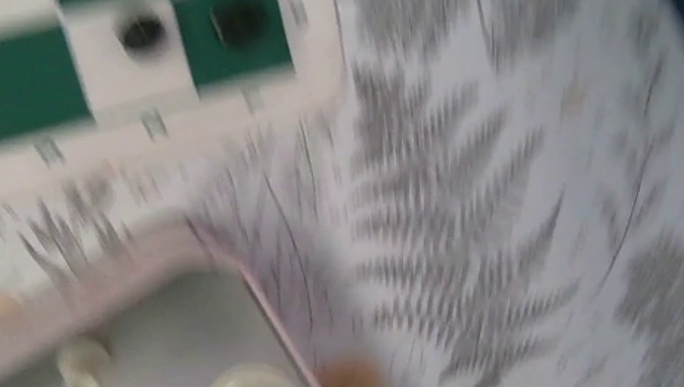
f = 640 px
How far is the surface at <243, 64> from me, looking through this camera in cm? ~22.9 cm
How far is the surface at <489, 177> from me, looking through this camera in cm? ~27.4 cm
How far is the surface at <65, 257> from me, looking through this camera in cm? ~21.6 cm
